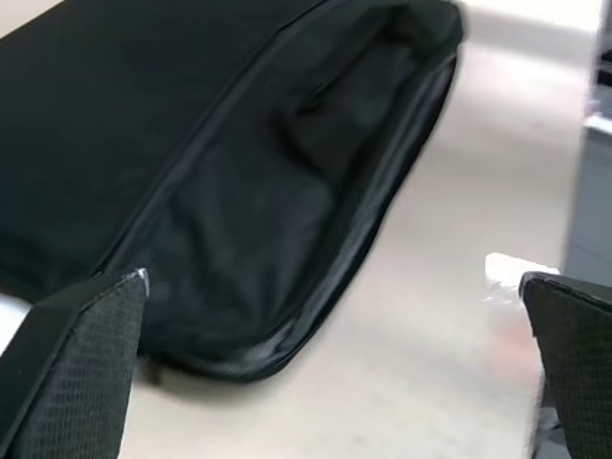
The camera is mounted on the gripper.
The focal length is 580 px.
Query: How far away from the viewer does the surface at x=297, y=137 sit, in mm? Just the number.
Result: 312
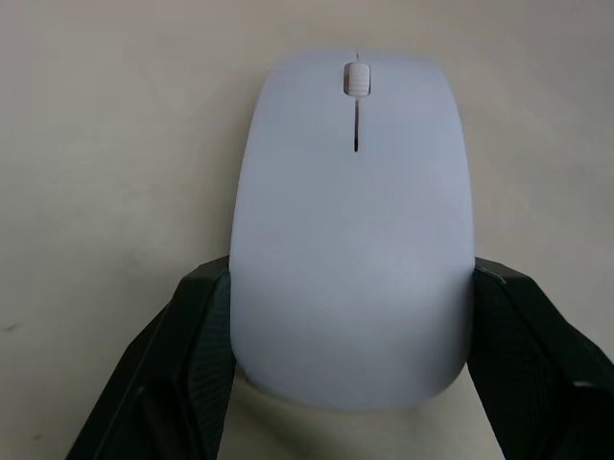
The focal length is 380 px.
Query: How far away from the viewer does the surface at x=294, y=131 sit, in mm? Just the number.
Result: 98
